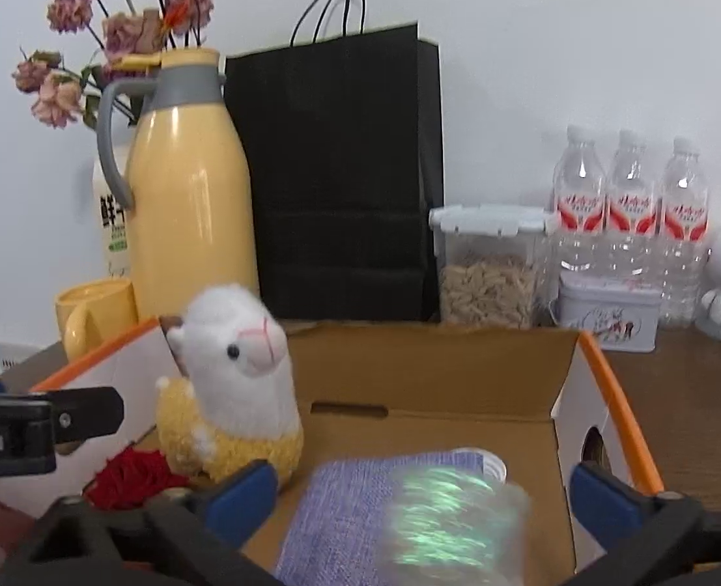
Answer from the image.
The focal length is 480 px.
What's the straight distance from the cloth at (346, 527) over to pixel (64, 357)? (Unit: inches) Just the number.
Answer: 17.8
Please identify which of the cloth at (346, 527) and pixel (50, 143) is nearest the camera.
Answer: cloth at (346, 527)
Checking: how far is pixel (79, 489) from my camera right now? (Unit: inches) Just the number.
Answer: 10.0
